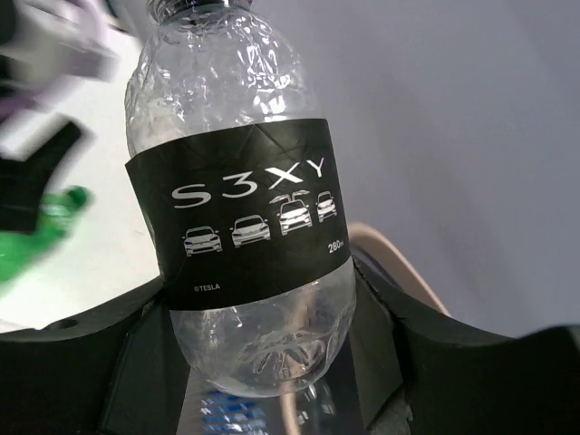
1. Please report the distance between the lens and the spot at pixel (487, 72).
16 in.
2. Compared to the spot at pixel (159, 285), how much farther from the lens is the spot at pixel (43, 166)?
6 in.
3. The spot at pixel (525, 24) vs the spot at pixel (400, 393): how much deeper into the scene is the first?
12 in.
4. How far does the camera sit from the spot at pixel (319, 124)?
4 in.
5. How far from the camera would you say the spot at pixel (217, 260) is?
4 in.
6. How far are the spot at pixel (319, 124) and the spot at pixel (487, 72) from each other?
16 in.
